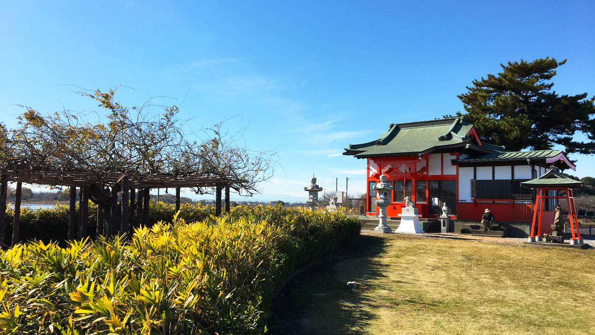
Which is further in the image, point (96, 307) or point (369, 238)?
point (369, 238)

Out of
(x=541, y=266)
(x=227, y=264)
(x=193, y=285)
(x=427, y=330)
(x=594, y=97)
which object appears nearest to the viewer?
(x=193, y=285)

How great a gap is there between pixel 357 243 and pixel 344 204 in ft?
37.6

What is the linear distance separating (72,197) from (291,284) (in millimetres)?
6508

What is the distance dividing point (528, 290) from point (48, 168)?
985cm

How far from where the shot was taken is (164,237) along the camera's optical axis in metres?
4.31

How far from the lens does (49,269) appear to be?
3.02 metres

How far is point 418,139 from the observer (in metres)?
22.7

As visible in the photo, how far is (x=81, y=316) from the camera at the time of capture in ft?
8.71

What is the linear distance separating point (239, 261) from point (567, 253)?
11854mm

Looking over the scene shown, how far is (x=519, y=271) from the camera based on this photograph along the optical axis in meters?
9.35

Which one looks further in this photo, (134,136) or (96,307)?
(134,136)

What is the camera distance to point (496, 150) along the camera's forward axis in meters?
22.2

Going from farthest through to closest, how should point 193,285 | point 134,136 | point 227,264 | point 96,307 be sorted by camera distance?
1. point 134,136
2. point 227,264
3. point 193,285
4. point 96,307

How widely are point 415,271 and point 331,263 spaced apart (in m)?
2.23

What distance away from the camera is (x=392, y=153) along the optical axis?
68.5 ft

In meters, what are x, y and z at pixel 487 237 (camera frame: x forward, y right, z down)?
(16.53, 8.31, 3.04)

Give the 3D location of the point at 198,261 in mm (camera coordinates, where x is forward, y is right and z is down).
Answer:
(3402, -894, 848)

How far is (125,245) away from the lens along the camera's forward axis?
4.50 meters

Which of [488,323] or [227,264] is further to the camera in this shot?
[488,323]

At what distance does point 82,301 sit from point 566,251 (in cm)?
1401

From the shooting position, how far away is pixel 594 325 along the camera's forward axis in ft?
18.9

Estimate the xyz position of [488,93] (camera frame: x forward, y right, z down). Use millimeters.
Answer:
(28328, 14312, -5561)
